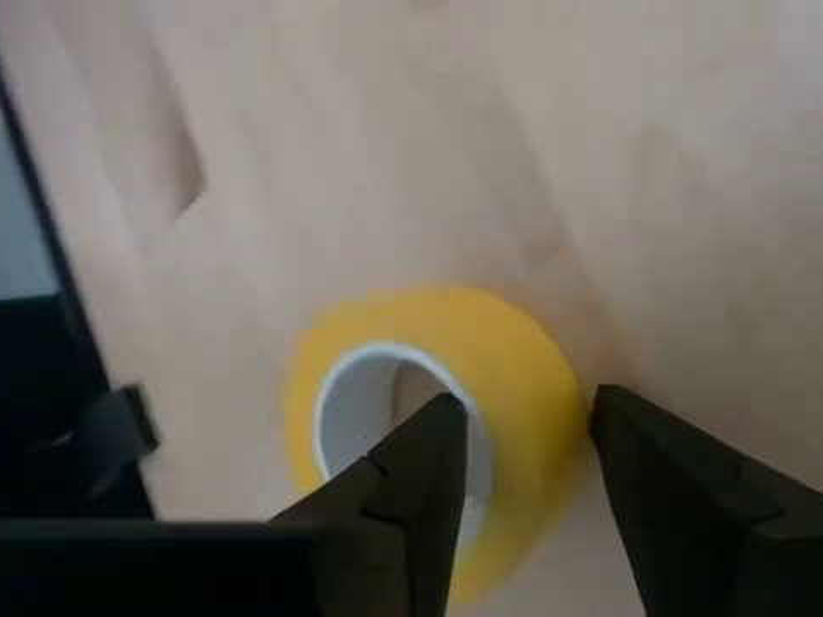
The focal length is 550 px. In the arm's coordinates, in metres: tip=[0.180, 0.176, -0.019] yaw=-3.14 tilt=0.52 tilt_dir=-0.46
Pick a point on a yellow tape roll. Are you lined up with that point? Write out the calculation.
Yellow tape roll: pixel (528, 408)
Going straight down, the gripper lands at: (531, 404)
Offset right in the image ≈ 0.005 m
Offset up in the image ≈ 0.004 m
Image right, in the arm's axes = (cos(yaw), sin(yaw)) = (cos(-3.14), sin(-3.14)) = (-1.000, -0.002)
Image up, in the arm's axes = (-sin(yaw), cos(yaw)) = (0.002, -1.000)
Move = offset right × image right + offset up × image up = 0.005 × (-1.000, -0.002) + 0.004 × (0.002, -1.000) = (-0.005, -0.004) m
Target = tip + move = (0.180, 0.176) + (-0.005, -0.004) = (0.175, 0.172) m
Distance to move = √((-0.005)² + (-0.004)²) = 0.006 m
Lined up (within 0.02 m)? 0.006 < 0.02, so yes
